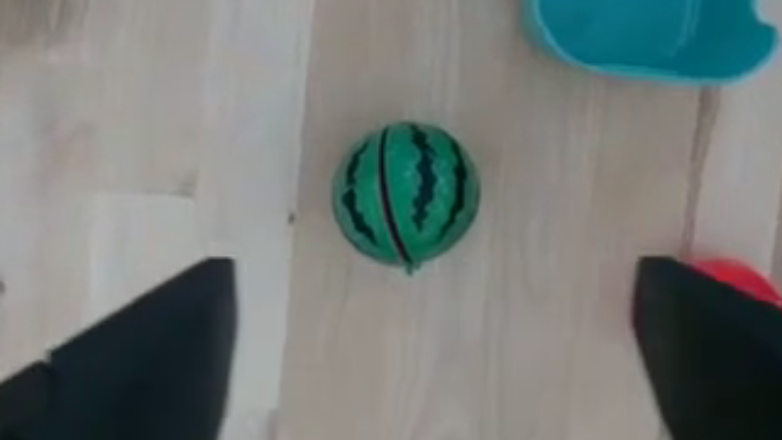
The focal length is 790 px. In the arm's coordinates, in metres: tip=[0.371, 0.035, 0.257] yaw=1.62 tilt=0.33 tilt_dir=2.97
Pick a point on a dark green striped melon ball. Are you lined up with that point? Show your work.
Dark green striped melon ball: at (404, 187)
Where the gripper would land: (358, 196)
Offset right in the picture ≈ 0.018 m
Offset up in the picture ≈ 0.004 m
Picture right, in the arm's axes = (cos(yaw), sin(yaw)) = (cos(1.62), sin(1.62)) = (-0.049, 0.999)
Picture up, in the arm's axes = (-sin(yaw), cos(yaw)) = (-0.999, -0.049)
Move = offset right × picture right + offset up × picture up = 0.018 × (-0.049, 0.999) + 0.004 × (-0.999, -0.049) = (-0.005, 0.018) m
Target = tip + move = (0.371, 0.035) + (-0.005, 0.018) = (0.366, 0.053) m
Distance to move = √((-0.005)² + 0.018²) = 0.019 m
Lined up (within 0.02 m)? 0.019 < 0.02, so yes
